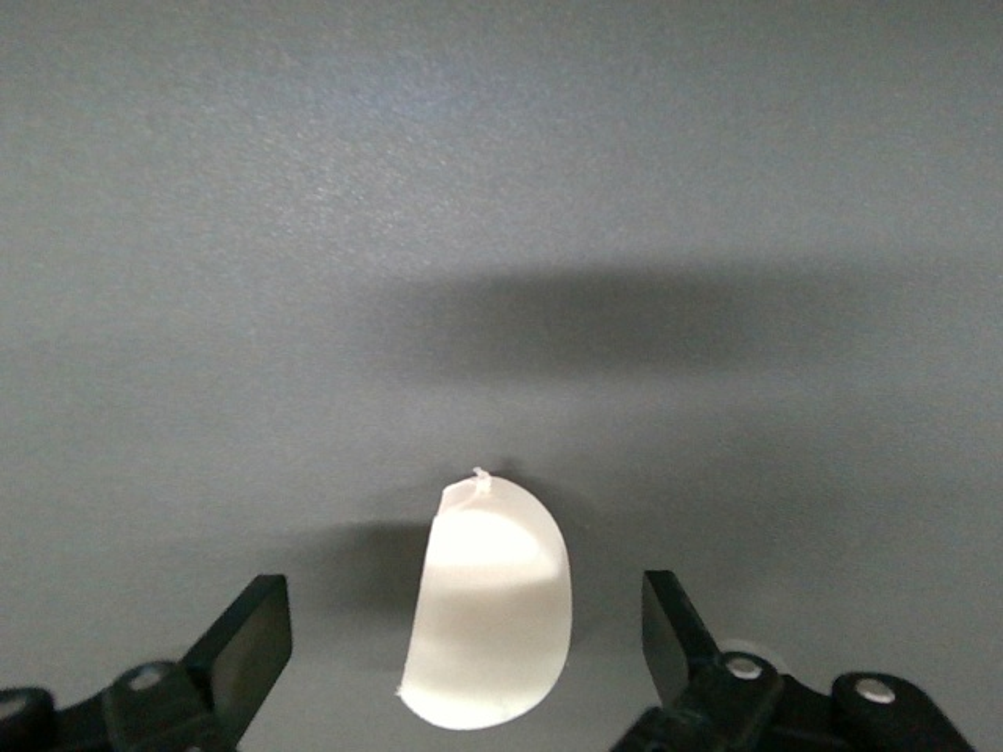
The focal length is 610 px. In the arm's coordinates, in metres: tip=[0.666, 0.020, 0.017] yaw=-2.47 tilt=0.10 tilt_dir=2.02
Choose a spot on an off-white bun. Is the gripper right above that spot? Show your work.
Off-white bun: at (488, 602)
Spot straight below the gripper: (468, 612)
Error right in the picture ≈ 0.006 m
Error up in the picture ≈ 0.006 m
Picture right, in the arm's axes = (cos(yaw), sin(yaw)) = (cos(-2.47), sin(-2.47)) = (-0.783, -0.622)
Picture up, in the arm's axes = (-sin(yaw), cos(yaw)) = (0.622, -0.783)
Move = error right · picture right + error up · picture up = 0.006 · (-0.783, -0.622) + 0.006 · (0.622, -0.783) = (-0.001, -0.008) m
New position = tip + move = (0.666, 0.020) + (-0.001, -0.008) = (0.665, 0.012) m
Distance to move = √((-0.001)² + (-0.008)²) = 0.008 m
Lined up (within 0.02 m)? 0.008 < 0.02, so yes
